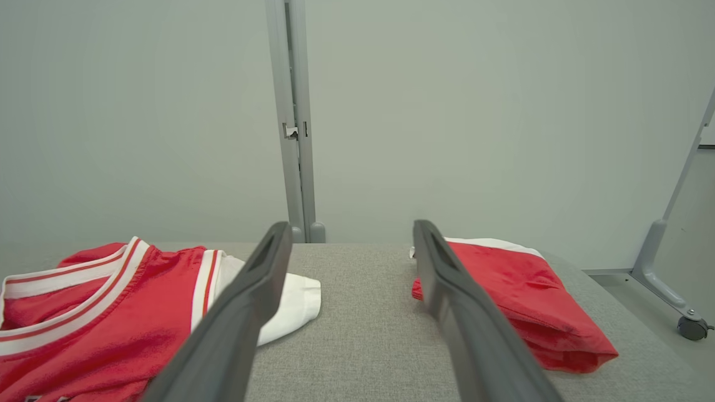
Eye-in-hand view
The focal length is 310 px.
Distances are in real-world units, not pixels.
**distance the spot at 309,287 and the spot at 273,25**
It comes to 53.6 cm.

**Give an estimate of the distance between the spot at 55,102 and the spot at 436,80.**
Close to 83.9 cm.

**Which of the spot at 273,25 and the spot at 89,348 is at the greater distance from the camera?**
The spot at 273,25 is further away.

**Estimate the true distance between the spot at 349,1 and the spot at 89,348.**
About 66.1 cm, straight-line.

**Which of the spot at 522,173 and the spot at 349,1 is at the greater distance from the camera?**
That's the spot at 522,173.

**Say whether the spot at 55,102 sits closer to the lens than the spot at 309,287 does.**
no

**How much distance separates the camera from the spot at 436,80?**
About 66.2 cm.

